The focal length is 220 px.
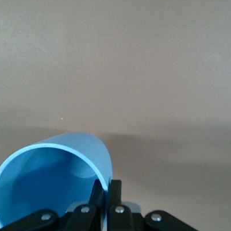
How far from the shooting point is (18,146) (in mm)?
318

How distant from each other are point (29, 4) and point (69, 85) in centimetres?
11.5

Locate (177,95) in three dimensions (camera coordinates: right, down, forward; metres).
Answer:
(0.084, -0.028, 0.298)

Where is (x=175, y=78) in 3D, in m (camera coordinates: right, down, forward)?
(0.080, -0.050, 0.294)

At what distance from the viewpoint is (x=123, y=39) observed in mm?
288

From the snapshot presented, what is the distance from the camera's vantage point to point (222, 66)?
0.949 ft

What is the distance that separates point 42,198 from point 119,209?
10.0 cm

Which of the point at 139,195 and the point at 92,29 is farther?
the point at 139,195

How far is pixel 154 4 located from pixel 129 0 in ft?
0.11

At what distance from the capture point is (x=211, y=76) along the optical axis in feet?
0.96

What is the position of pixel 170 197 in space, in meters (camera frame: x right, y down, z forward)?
(0.081, 0.120, 0.322)

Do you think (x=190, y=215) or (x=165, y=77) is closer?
(x=165, y=77)

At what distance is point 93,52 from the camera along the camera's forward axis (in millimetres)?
292

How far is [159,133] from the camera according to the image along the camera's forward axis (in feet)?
1.01

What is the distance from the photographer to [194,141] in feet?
1.01

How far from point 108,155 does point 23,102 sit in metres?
0.17

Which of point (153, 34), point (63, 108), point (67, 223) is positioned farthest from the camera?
point (63, 108)

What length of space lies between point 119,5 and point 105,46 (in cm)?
5.5

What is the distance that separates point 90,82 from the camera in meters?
0.30

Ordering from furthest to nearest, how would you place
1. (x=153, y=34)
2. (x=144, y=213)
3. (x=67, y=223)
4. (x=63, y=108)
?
(x=144, y=213), (x=63, y=108), (x=153, y=34), (x=67, y=223)

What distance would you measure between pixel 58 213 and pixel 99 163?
0.07 metres

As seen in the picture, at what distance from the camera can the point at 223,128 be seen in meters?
0.30

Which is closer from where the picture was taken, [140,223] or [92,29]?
[140,223]
